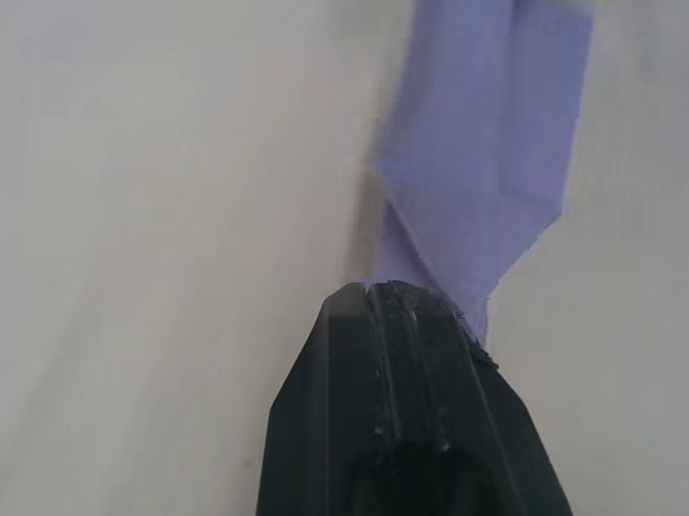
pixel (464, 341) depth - 2.8 inches
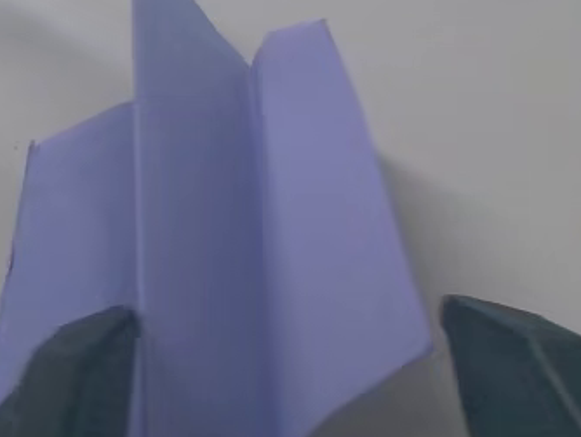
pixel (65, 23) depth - 8.6 inches
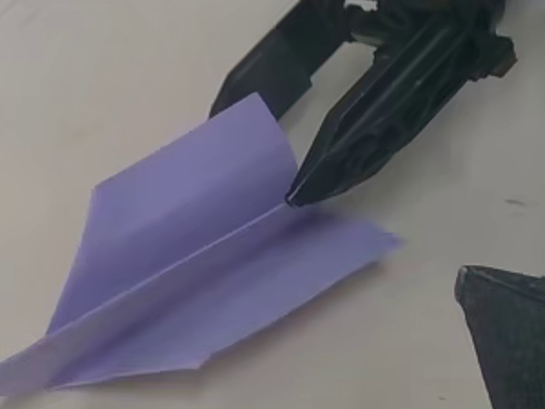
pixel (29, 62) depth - 14.2 inches
